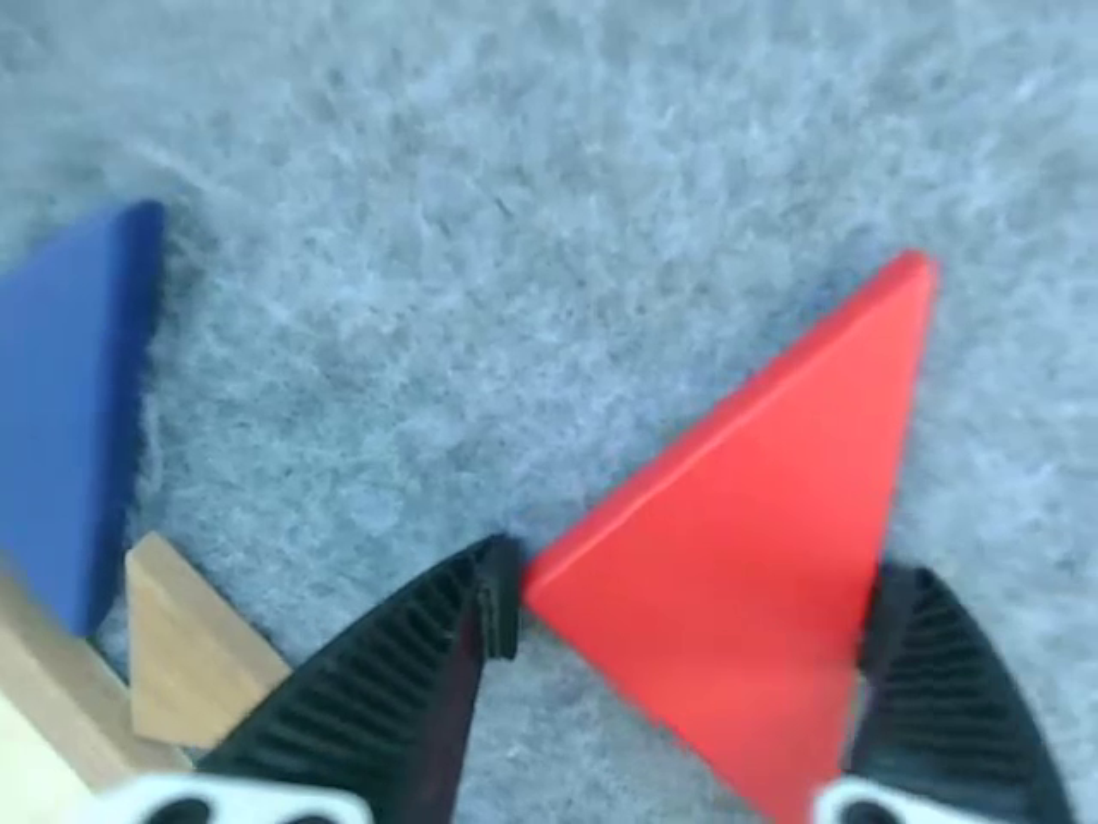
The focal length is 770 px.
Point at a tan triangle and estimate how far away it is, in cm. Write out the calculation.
Position in the image: (203, 668)
Edge pixels: (130, 689), (222, 599)
Apparent span = √((222 − 130)² + (689 − 599)²) = 129 px
True span ≈ 2.0 cm
Distance from the camera = focal length × true span ÷ apparent span = 770 × 2.0 ÷ 129 = 11.9 cm
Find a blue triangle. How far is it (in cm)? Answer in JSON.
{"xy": [78, 304], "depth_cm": 9.3}
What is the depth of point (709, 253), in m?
0.097
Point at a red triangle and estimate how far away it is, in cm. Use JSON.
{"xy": [714, 582], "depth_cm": 10.6}
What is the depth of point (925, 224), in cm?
9.5
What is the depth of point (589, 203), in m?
0.095
